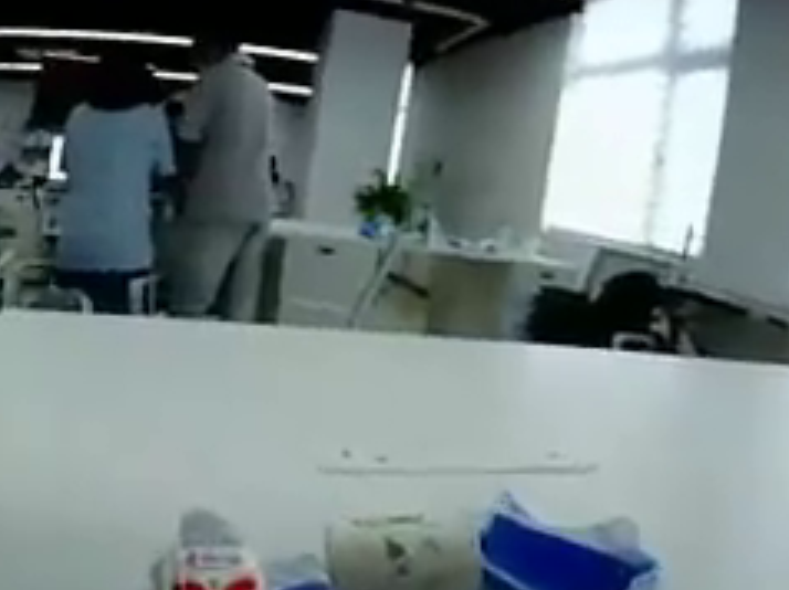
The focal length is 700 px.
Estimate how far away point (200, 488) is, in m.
0.54
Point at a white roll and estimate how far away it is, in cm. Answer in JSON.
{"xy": [409, 565], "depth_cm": 37.2}
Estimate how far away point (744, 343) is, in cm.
276.5
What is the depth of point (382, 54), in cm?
581.9
